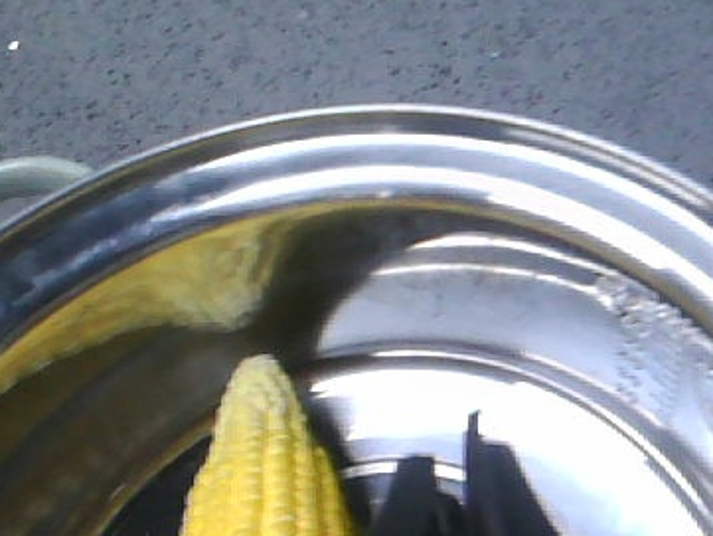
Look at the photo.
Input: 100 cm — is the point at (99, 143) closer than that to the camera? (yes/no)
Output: yes
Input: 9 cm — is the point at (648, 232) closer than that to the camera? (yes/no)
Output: no
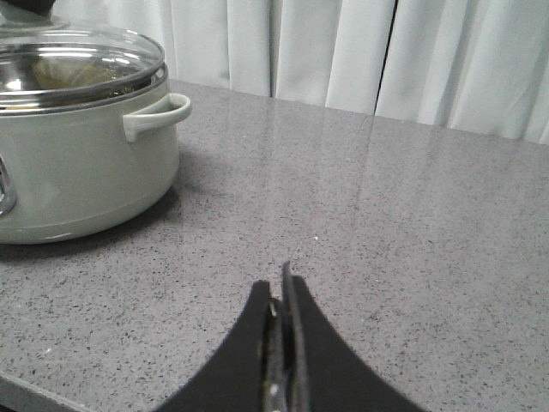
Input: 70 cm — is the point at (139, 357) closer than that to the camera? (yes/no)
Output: yes
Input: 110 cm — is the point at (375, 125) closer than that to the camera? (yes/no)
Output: yes
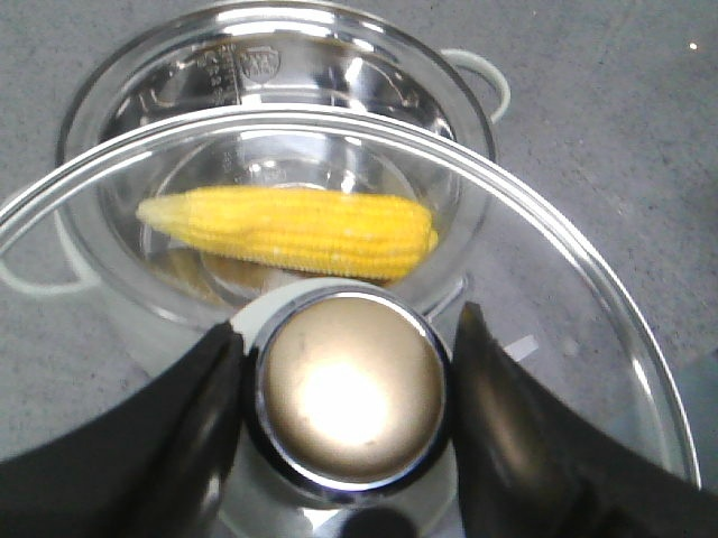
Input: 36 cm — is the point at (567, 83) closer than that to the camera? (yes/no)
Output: no
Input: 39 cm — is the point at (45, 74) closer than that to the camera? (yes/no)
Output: no
